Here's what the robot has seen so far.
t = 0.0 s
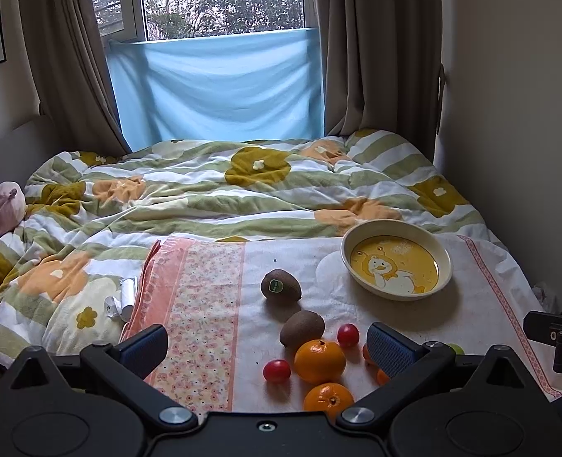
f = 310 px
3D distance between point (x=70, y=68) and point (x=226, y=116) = 0.9 m
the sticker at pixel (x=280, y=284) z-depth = 0.4 m
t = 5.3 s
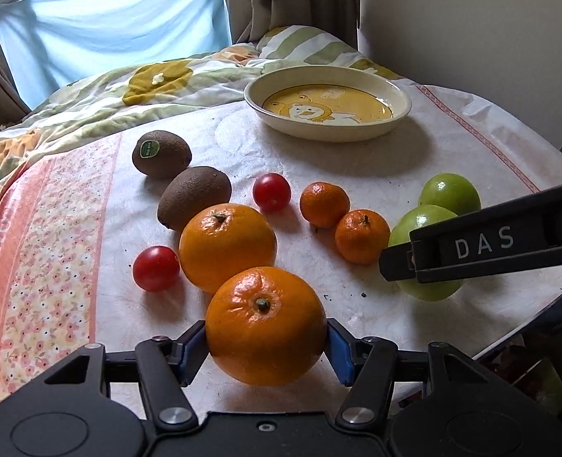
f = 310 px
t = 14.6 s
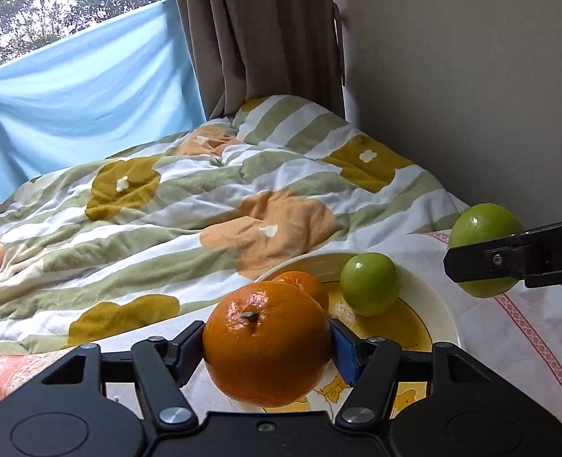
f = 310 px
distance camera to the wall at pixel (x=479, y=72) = 0.6 m
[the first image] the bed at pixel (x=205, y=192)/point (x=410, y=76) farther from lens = point (x=410, y=76)
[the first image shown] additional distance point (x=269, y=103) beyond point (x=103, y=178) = 0.4 m
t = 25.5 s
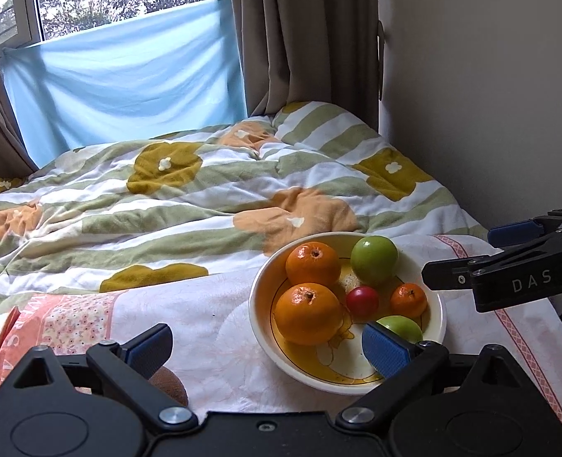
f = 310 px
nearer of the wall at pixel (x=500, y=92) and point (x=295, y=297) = point (x=295, y=297)
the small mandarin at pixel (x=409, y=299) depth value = 0.3 m
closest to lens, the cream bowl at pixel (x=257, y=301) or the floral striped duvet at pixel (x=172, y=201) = the cream bowl
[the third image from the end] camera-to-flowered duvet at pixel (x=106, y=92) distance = 0.9 m
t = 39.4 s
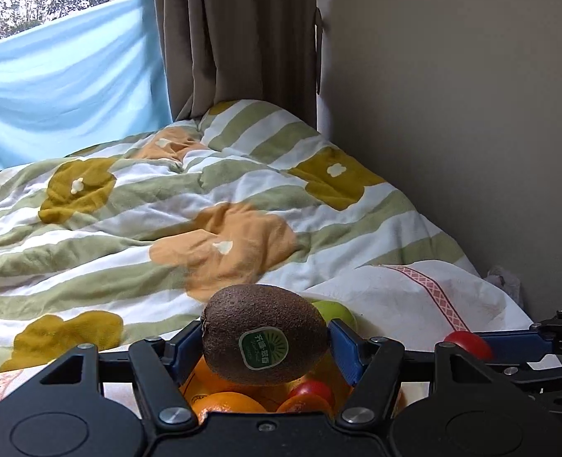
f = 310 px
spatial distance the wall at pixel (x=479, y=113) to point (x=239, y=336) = 0.8 m
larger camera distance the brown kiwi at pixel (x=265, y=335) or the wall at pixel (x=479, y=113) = the wall
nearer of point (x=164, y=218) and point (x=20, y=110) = point (x=164, y=218)
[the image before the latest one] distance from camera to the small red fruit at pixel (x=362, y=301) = 0.3 m
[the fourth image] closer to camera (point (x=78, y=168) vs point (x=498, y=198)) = point (x=498, y=198)
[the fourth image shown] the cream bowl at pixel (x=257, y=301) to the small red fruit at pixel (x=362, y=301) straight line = 0.1 m
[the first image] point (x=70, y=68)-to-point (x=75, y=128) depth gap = 0.2 m
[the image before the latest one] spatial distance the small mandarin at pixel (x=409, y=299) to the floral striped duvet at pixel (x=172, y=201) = 0.7 m
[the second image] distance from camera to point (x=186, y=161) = 0.3 m
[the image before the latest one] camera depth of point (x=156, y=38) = 1.1 m
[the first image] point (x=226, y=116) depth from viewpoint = 1.6 m
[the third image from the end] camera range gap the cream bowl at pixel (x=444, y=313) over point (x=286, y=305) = 0.1 m
